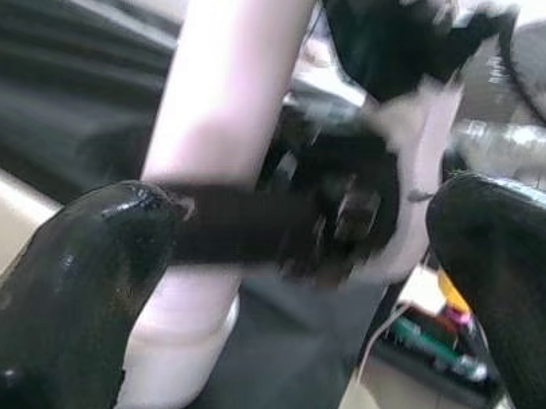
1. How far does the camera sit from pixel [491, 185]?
8.7 cm.
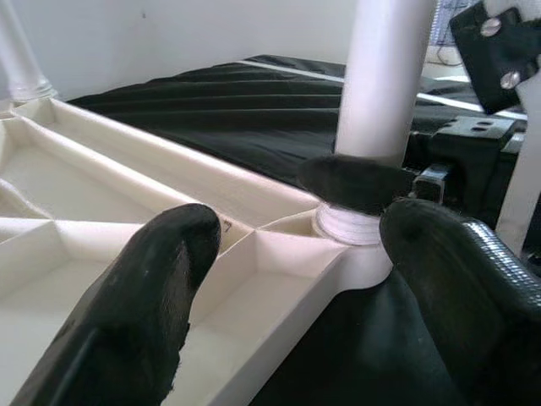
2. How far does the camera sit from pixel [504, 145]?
13.1 cm.
